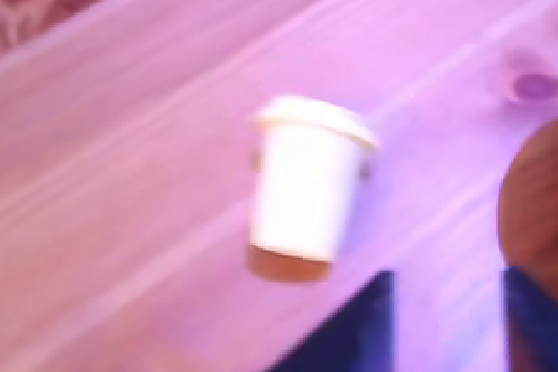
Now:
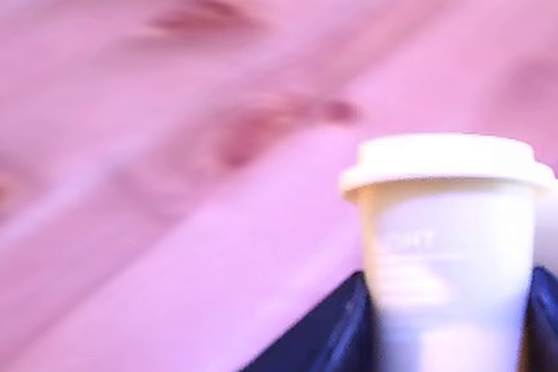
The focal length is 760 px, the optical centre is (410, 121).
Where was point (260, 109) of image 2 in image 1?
out of view
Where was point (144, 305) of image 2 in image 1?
[348, 27]
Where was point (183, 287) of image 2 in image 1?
[384, 17]
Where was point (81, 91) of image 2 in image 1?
out of view
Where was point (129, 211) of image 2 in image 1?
out of view
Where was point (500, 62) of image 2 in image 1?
out of view
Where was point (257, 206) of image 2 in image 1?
out of view
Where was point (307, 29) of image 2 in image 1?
out of view
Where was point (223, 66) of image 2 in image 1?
out of view
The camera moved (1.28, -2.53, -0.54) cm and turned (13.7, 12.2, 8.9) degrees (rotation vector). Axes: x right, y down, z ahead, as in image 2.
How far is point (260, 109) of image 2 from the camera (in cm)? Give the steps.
Match in image 1: out of view, so can't triangulate
Estimated depth ≈ 32.9 cm
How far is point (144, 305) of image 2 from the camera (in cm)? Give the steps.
Match in image 1: (348, 27)
Lens distortion: small
Corrected for the turn = (348, 27) rotated by (-13.7, -12.2, -8.9) degrees = (179, 234)
Shift in y = 234 − 305 = -71 px
Pixels from centre = 234 − 121 = 113 px
Depth = (focal length × move down − pixels from centre × move ahead) ÷ shift = (760 × (-2.53) − 113 × (-0.54)) ÷ (-71) = (-1922.8 − (-61.02)) ÷ (-71) = -1861.78 ÷ (-71) = 26.2 cm
